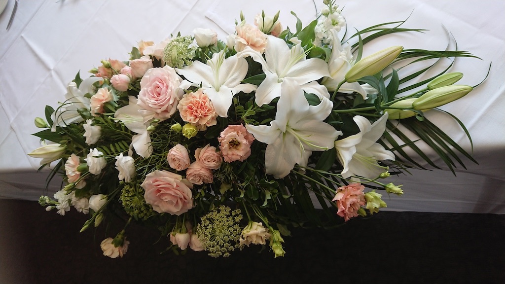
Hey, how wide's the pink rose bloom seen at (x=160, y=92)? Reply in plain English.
83 millimetres, roughly.
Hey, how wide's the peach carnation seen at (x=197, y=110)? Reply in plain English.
64 millimetres, roughly.
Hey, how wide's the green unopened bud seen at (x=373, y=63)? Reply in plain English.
30 millimetres, roughly.
